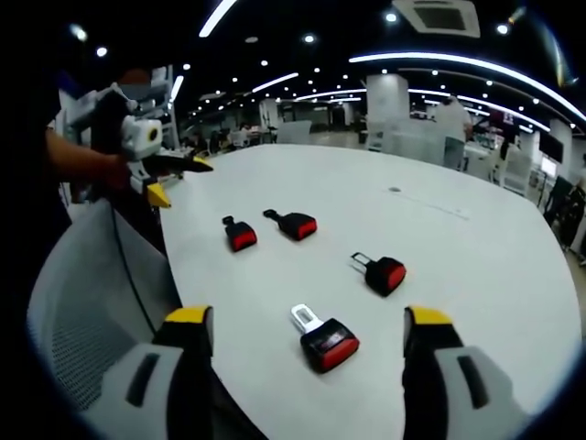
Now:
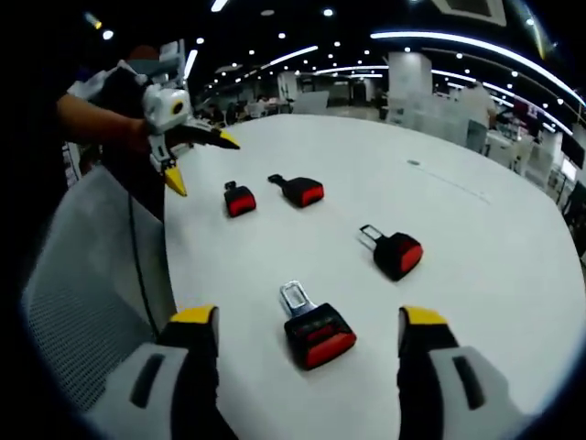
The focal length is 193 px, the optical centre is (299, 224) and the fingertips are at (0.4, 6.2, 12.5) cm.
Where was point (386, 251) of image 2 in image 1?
[375, 273]
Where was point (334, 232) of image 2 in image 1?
[329, 260]
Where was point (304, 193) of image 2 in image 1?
[300, 228]
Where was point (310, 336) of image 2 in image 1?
[322, 344]
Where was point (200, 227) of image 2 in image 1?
[206, 261]
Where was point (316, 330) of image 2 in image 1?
[326, 339]
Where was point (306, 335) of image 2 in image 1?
[319, 344]
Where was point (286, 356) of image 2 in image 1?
[302, 363]
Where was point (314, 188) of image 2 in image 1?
[308, 222]
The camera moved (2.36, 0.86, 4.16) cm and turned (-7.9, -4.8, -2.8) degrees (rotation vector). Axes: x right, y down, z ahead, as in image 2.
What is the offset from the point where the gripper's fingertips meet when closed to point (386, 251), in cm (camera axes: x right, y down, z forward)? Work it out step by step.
In image 1: (375, 273)
Lens distortion: small
Corrected for the turn = (375, 273) rotated by (7.9, 4.8, 2.8) degrees = (390, 251)
Shift in x = 390 - 386 = 4 px, too small to triangulate
Estimated depth ≈ 19.8 cm
Right of the camera ≈ 9.7 cm
Down from the camera ≈ 3.0 cm
Offset = (right, down, depth) - fingertips = (9.7, 3.0, 19.8) - (0.4, 6.2, 12.5) = (9.3, -3.2, 7.3) cm
If I closed now, would that point be between the fingertips? no
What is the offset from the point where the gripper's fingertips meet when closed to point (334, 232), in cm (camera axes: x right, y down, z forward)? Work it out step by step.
In image 1: (329, 260)
Lens distortion: small
Corrected for the turn = (329, 260) rotated by (7.9, 4.8, 2.8) degrees = (344, 235)
Shift in x = 344 - 334 = 10 px
Pixels from centre = 344 - 299 = 45 px
Depth = (focal length · move right - pixels from centre · move ahead) / shift = (193 · 2.36 - 45 · 4.16) / 10 = (455.48 - 187.2) / 10 = 268.28 / 10 = 26.8 cm
Right of the camera = (x - centre x) · depth / focal length = (334 - 299) · 26.8 / 193 = 4.9 cm
Down from the camera = (y - centre y) · depth / focal length = (232 - 224) · 26.8 / 193 = 1.1 cm
Offset = (right, down, depth) - fingertips = (4.9, 1.1, 26.8) - (0.4, 6.2, 12.5) = (4.5, -5.1, 14.3) cm
If I closed now, would that point be between the fingertips? no
